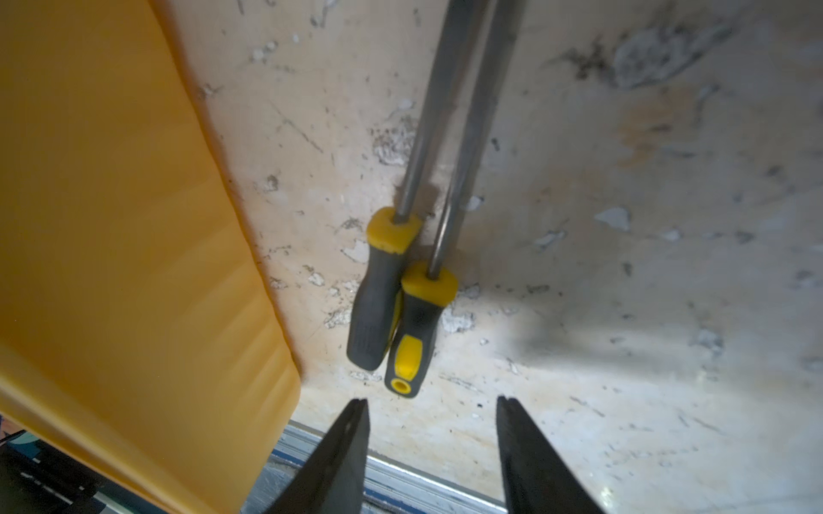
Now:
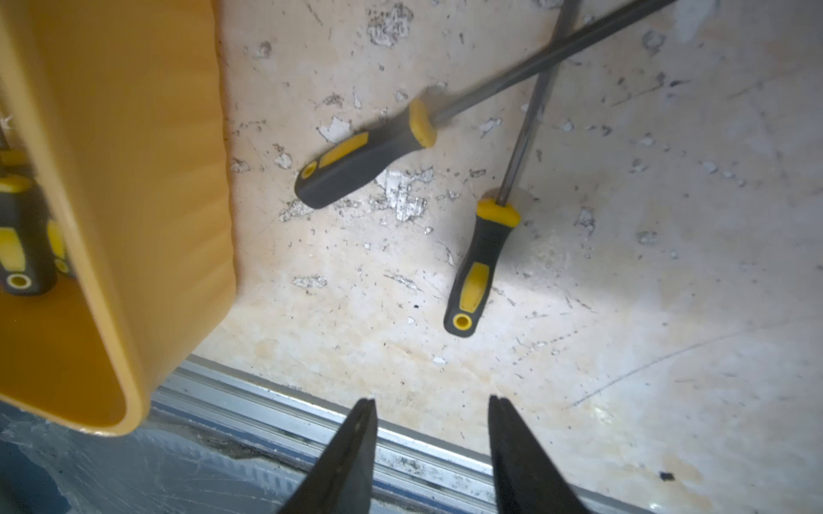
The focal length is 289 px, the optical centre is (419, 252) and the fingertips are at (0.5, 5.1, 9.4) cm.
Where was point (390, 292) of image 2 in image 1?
[449, 391]
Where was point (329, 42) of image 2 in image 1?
[334, 168]
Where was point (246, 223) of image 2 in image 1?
[296, 328]
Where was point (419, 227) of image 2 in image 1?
[472, 338]
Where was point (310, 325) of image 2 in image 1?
[373, 408]
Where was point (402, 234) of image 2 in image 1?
[453, 343]
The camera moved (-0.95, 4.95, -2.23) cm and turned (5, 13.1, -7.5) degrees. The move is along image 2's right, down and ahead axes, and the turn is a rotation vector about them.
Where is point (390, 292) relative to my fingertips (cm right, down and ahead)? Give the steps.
Match in image 1: (449, 391)
Lens distortion: small
Without the rotation = (449, 391) rotated by (-5, -13.1, 7.5) degrees = (361, 424)
Parallax in y = 424 - 292 = 132 px
Pixels from centre = 424 - 252 = 172 px
Depth = (focal length · move down - pixels from centre · move ahead) / parallax = (289 · 4.95 - 172 · (-2.23)) / 132 = (1430.55 - (-383.56)) / 132 = 1814.11 / 132 = 13.7 cm
Right of the camera = (x - centre x) · depth / focal length = (390 - 419) · 13.7 / 289 = -1.4 cm
Down from the camera = (y - centre y) · depth / focal length = (292 - 252) · 13.7 / 289 = 1.9 cm
From the fingertips = (right, down, depth) - fingertips = (-1.4, 1.9, 13.7) - (0.5, 5.1, 9.4) = (-1.9, -3.2, 4.3) cm
Would closing now pinch that exact spot? no
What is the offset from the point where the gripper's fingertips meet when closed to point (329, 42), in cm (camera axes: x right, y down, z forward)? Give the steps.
Match in image 1: (334, 168)
Lens distortion: small
Without the rotation = (334, 168) rotated by (-5, -13.1, 7.5) degrees = (270, 173)
Parallax in y = 173 - 42 = 131 px
Pixels from centre = 173 - 252 = -79 px
Depth = (focal length · move down - pixels from centre · move ahead) / parallax = (289 · 4.95 - (-79) · (-2.23)) / 131 = (1430.55 - 176.17) / 131 = 1254.38 / 131 = 9.6 cm
Right of the camera ≈ -3.0 cm
Down from the camera ≈ -6.5 cm
From the fingertips = (right, down, depth) - fingertips = (-3.0, -6.5, 9.6) - (0.5, 5.1, 9.4) = (-3.5, -11.6, 0.2) cm
Would closing now pinch that exact spot? no
